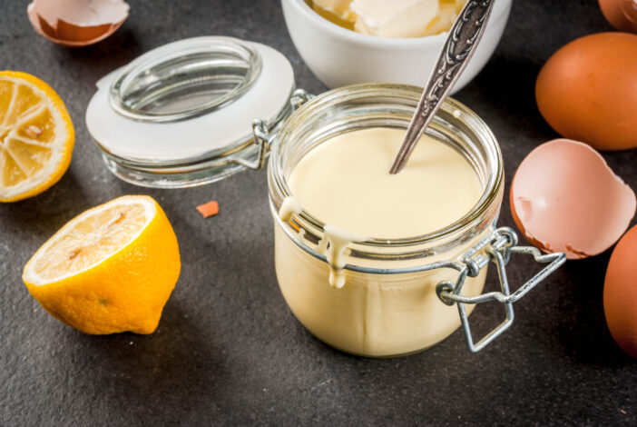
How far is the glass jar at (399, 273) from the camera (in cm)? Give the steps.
Edge pixels: (274, 257), (565, 257)
Real size ≈ 10.8 cm
Size in pixels = 565 - 274 = 291 px
Focal length ≈ 1230 px
Distance = focal length * real size / size in pixels = 1230 * 10.8 / 291 = 45.6 cm
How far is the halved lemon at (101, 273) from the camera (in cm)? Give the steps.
Edge pixels: (24, 266), (181, 266)
Real size ≈ 6.1 cm
Size in pixels = 181 - 24 = 157 px
Distance = focal length * real size / size in pixels = 1230 * 6.1 / 157 = 47.8 cm
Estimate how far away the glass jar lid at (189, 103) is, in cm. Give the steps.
Edge pixels: (85, 109), (293, 109)
Real size ≈ 8.9 cm
Size in pixels = 293 - 85 = 208 px
Distance = focal length * real size / size in pixels = 1230 * 8.9 / 208 = 52.6 cm
